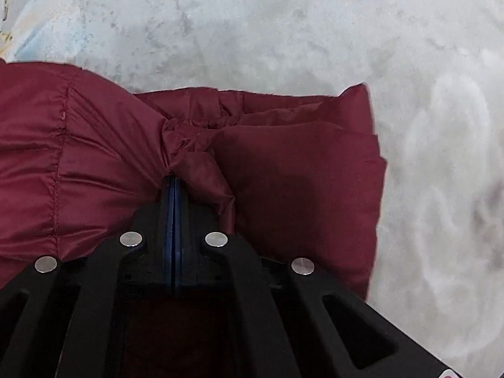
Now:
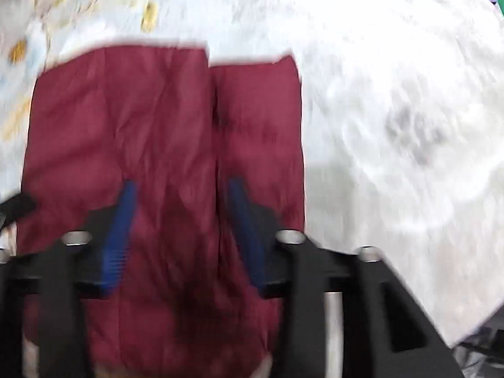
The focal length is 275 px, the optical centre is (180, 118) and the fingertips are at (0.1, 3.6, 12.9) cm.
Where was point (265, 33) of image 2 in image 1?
[303, 10]
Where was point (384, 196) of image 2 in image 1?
[443, 315]
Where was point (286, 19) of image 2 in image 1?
out of view
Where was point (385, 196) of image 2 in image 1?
[445, 315]
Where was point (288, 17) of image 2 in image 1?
out of view
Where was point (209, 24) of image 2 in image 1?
out of view
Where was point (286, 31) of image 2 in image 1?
[339, 10]
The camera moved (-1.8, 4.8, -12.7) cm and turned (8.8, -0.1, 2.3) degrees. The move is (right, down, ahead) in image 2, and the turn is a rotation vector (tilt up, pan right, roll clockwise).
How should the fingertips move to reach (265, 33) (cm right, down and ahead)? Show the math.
Same point in image 1: (303, 10)
Lens distortion: too large to triangulate
Estimated depth ≈ 29.4 cm
Right of the camera ≈ 9.7 cm
Down from the camera ≈ -9.6 cm
From the fingertips = (right, down, depth) − fingertips = (9.7, -9.6, 29.4) − (0.1, 3.6, 12.9) = (9.6, -13.2, 16.5) cm
Between the fingers? no
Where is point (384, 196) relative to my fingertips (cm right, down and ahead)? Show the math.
Same point in image 1: (443, 315)
Lens distortion: too large to triangulate
Estimated depth ≈ 17.2 cm
Right of the camera ≈ 16.6 cm
Down from the camera ≈ 6.4 cm
From the fingertips = (right, down, depth) − fingertips = (16.6, 6.4, 17.2) − (0.1, 3.6, 12.9) = (16.5, 2.8, 4.3) cm
Between the fingers? no
